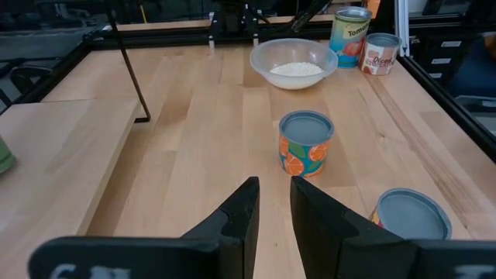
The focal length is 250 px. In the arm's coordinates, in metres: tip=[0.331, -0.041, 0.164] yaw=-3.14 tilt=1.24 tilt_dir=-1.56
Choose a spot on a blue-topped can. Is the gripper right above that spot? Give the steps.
Blue-topped can: pixel (352, 20)
Spot straight below the gripper: below the image
Gap right in the image: about 0.170 m
Gap up in the image: about 0.409 m
Image right, in the arm's axes = (cos(yaw), sin(yaw)) = (cos(-3.14), sin(-3.14)) = (-1.000, -0.002)
Image up, in the arm's axes = (-sin(yaw), cos(yaw)) = (0.002, -1.000)
Move = gap right * image right + gap up * image up = 0.170 * (-1.000, -0.002) + 0.409 * (0.002, -1.000) = (-0.169, -0.409) m
Target = tip + move = (0.331, -0.041) + (-0.169, -0.409) = (0.162, -0.450) m
Length of the move = sqrt((-0.169)^2 + (-0.409)^2) = 0.443 m
Lined up (within 0.02 m)? 0.443 >= 0.02, so no
